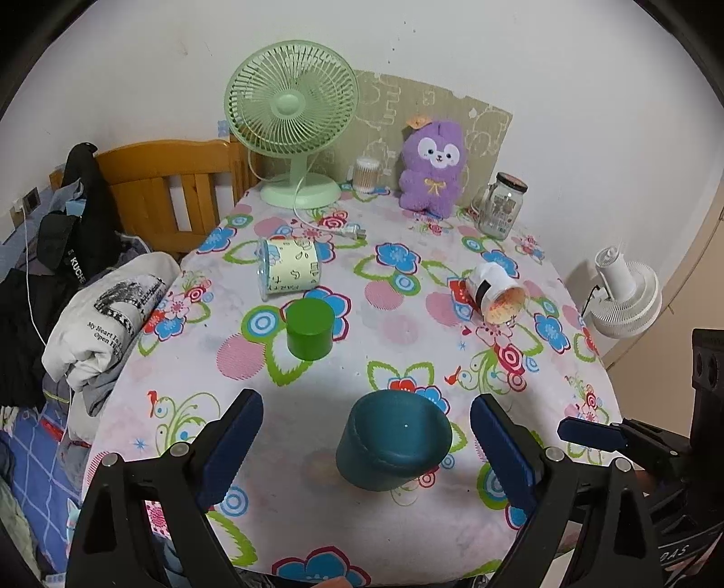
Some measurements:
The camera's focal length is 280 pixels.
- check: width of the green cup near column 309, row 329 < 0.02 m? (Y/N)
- N
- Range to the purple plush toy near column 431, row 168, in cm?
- 50.2 cm.
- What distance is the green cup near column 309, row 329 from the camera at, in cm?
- I'd say 26.4 cm.
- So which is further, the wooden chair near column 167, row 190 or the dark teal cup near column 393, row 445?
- My answer is the wooden chair.
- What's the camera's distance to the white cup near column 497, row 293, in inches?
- That's 12.8 in.
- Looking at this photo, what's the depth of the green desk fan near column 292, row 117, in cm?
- Depth: 33.6 cm.
